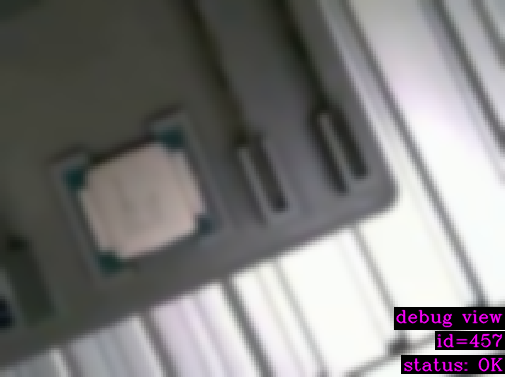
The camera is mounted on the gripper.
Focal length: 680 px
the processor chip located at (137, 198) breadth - 4.4 cm
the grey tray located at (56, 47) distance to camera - 30.3 cm
